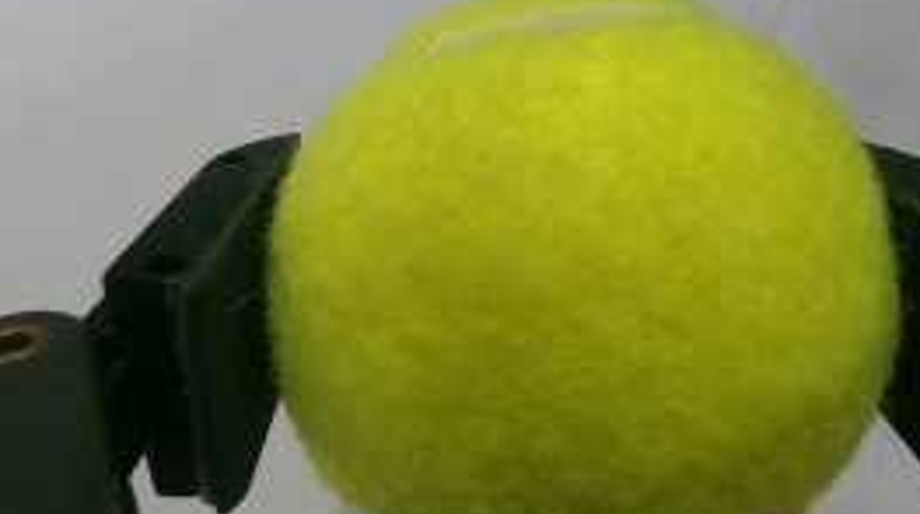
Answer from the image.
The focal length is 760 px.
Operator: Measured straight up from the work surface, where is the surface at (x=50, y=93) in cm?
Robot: 0.0 centimetres
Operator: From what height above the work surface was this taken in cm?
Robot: 15.7 centimetres
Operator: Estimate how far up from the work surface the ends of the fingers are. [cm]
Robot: 6.7 centimetres
